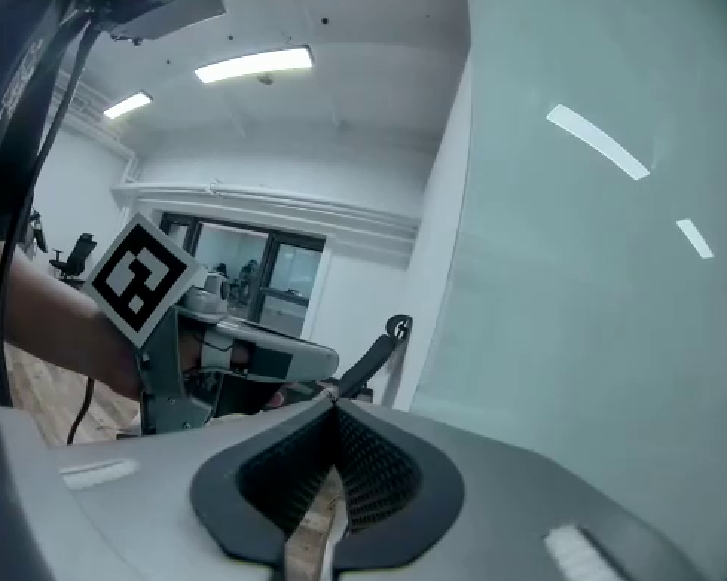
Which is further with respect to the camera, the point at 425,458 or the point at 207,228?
the point at 207,228

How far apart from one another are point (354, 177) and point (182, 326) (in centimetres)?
236.9

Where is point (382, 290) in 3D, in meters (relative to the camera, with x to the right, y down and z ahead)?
(0.195, -0.001, 2.248)

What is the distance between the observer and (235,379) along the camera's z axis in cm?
15.7

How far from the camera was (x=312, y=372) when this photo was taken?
0.553 feet

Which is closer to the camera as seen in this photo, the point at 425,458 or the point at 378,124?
the point at 425,458

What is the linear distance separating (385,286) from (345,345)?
726 mm

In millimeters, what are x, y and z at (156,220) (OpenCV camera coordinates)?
(-2963, -1056, 2400)

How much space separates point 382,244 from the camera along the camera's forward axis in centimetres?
228.4

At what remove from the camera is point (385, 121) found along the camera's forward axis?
205.1cm

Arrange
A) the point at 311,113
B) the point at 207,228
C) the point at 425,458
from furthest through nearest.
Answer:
1. the point at 207,228
2. the point at 311,113
3. the point at 425,458

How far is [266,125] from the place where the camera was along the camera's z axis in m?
2.203

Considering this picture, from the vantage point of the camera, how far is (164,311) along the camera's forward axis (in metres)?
0.102

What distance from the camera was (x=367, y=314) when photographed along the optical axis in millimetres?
2232

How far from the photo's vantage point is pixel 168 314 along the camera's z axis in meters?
0.104

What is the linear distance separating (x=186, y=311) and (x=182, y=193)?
10.157 ft

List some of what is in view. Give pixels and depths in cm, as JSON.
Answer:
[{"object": "dark lever", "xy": [376, 355], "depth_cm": 119.1}]

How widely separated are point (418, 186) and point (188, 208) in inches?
111.11
